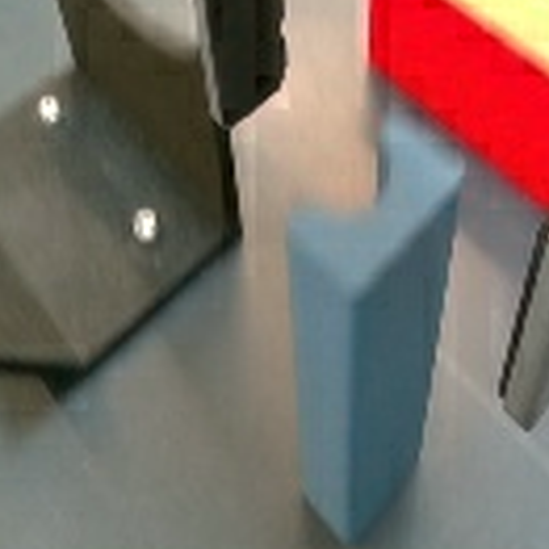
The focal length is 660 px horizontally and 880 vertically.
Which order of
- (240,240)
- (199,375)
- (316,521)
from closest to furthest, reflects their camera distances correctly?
(316,521)
(199,375)
(240,240)

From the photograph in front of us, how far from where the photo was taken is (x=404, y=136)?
15.8 centimetres

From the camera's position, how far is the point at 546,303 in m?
0.114

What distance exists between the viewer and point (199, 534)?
0.219 metres

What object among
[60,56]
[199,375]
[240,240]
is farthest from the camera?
[60,56]

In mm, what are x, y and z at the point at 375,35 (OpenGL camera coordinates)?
(50, 87, -322)

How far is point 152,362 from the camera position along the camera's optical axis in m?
0.254

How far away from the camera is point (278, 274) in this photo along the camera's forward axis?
271 millimetres

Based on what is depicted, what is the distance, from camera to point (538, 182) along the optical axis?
0.273 metres

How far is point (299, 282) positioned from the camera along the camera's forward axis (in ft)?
0.500

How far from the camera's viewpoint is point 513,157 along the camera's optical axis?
278 mm

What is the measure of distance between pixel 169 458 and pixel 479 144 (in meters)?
0.171

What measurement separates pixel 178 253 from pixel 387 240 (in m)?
0.144

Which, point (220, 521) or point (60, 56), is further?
point (60, 56)

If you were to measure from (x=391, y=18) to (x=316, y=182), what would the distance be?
69mm

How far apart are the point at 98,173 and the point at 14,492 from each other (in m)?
0.111

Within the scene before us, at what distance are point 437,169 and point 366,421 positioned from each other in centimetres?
5.4

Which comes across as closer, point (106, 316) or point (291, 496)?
point (291, 496)

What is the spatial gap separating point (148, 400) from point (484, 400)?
124mm

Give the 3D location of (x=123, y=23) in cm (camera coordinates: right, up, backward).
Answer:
(-5.8, 7.3, -26.8)

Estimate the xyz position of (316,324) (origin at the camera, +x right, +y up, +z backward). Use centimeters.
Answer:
(1.0, -0.9, -15.4)

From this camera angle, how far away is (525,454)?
0.222 m

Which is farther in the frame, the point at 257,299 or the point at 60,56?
the point at 60,56
